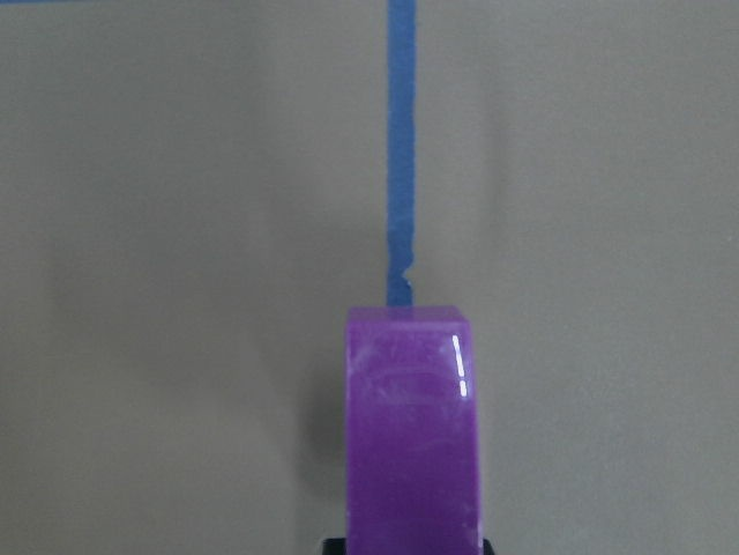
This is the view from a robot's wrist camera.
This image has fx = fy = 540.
The purple block @ [410, 429] vs point [179, 467]: is the first one nearer the camera? (Y/N)

Y

What's the distance to point [513, 26] from the camera position?

7.3 inches

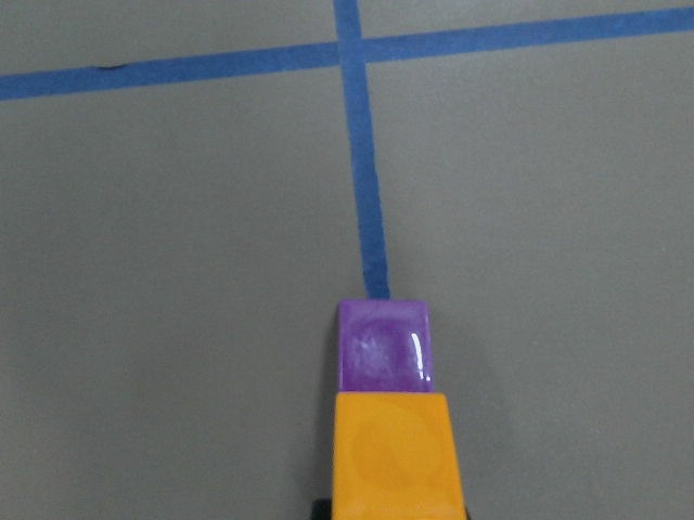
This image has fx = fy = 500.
Point [446, 25] vs the orange trapezoid @ [398, 454]: is the first one nearer the camera? (Y/N)

N

What's the distance to the purple block @ [384, 343] from the camera position?

6.8 inches

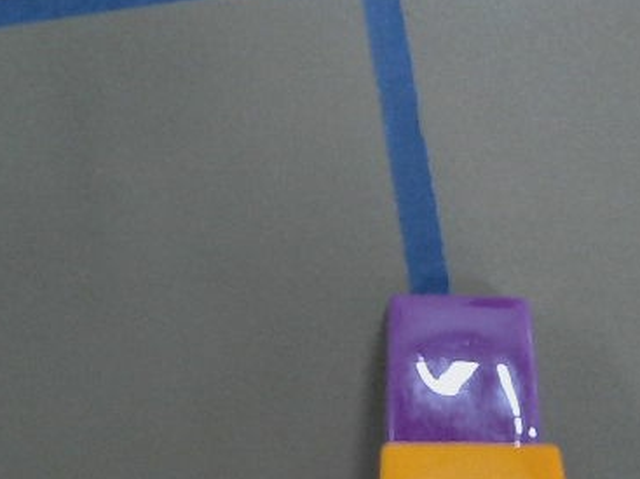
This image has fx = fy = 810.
What's the distance to the purple block @ [461, 366] from the camera position?

6.8 inches

